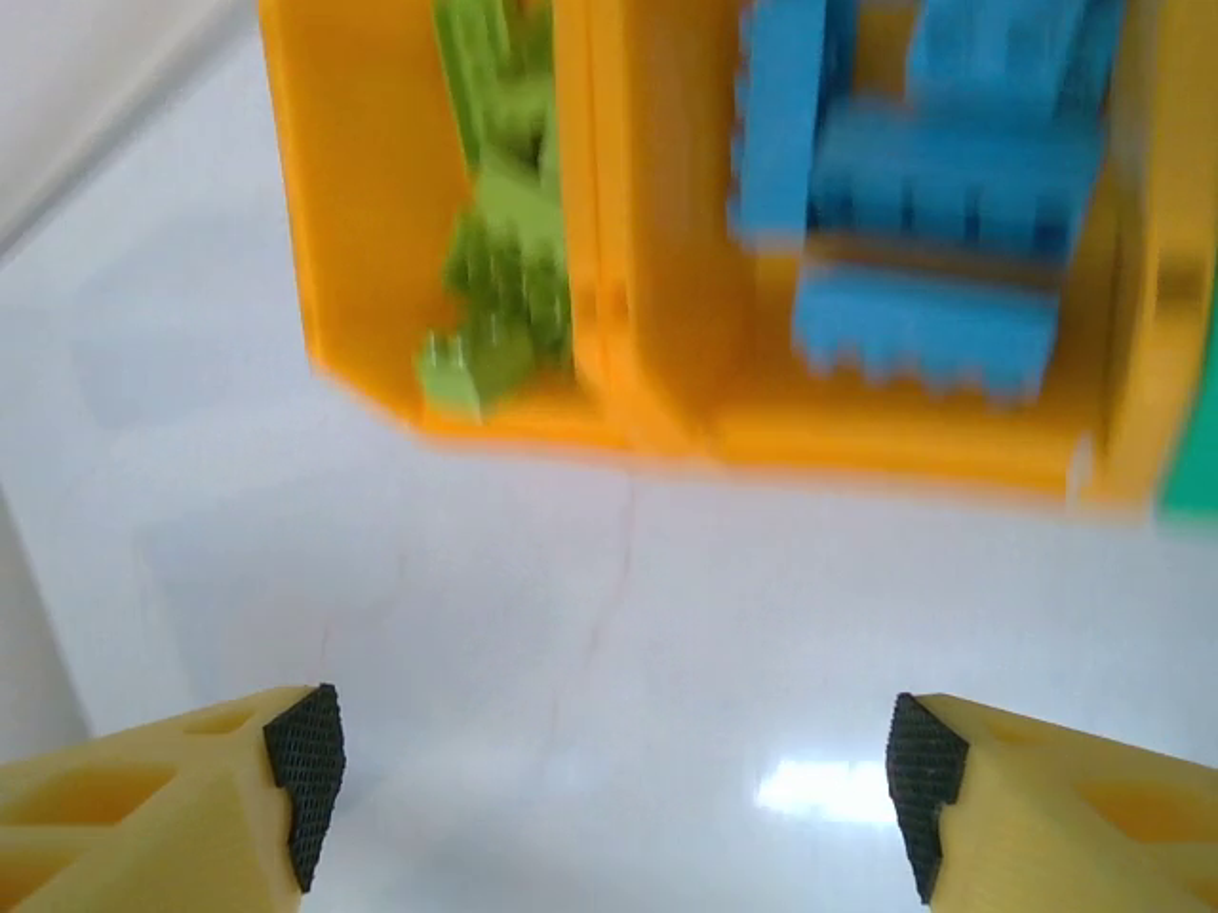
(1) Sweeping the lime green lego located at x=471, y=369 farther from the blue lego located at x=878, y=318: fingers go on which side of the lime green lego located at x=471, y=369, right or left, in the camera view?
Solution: Right.
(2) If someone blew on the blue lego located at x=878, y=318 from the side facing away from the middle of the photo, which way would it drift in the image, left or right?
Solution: Left.
